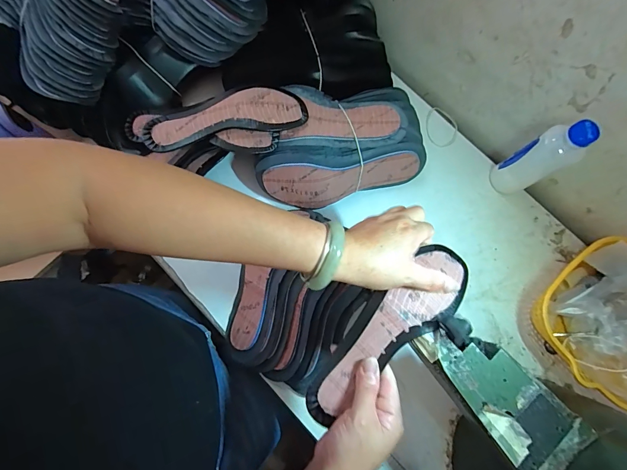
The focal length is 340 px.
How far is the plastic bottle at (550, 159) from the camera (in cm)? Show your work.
Edges: (489, 182), (598, 125)
True size ~ 17.8 cm
Apparent size = sqrt((598 - 489)**2 + (182 - 125)**2) = 123 px
Distance = focal length * true size / apparent size = 340 * 17.8 / 123 = 49.2 cm
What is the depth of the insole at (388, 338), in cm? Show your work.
Edges: (307, 409), (460, 259)
True size ~ 22.2 cm
Apparent size = sqrt((460 - 307)**2 + (409 - 259)**2) = 214 px
Distance = focal length * true size / apparent size = 340 * 22.2 / 214 = 35.3 cm
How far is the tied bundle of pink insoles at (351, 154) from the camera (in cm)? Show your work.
Edges: (257, 160), (426, 160)
True size ~ 26.8 cm
Apparent size = 426 - 257 = 169 px
Distance = focal length * true size / apparent size = 340 * 26.8 / 169 = 53.9 cm
